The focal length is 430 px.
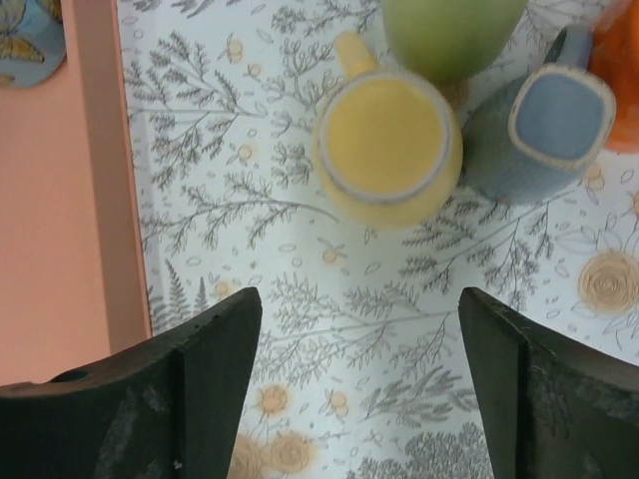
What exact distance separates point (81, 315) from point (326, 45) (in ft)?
0.802

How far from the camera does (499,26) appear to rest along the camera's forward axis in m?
0.204

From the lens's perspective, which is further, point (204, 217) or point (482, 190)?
point (204, 217)

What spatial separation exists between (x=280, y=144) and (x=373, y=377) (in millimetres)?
168

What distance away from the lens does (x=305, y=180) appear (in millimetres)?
289

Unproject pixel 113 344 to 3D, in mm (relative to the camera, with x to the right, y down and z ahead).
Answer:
(-128, 66, 281)

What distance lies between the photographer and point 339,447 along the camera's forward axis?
29.1 cm

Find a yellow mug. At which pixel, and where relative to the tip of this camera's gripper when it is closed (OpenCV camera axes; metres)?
(385, 140), offset (0.013, -0.061, 0.027)

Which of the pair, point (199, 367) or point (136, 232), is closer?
point (199, 367)

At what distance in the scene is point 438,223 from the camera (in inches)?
10.75

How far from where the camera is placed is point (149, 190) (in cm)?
31.0

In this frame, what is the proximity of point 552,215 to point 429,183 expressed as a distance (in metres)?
0.131

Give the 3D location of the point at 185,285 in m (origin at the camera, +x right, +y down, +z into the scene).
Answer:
(-0.092, 0.032, 0.308)

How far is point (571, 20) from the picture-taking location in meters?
0.253

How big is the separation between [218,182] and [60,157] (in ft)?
0.347

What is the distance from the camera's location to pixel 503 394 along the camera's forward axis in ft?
0.336

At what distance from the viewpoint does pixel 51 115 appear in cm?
30.5

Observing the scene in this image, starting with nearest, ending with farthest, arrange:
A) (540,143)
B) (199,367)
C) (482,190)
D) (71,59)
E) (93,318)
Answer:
(199,367) < (540,143) < (482,190) < (71,59) < (93,318)
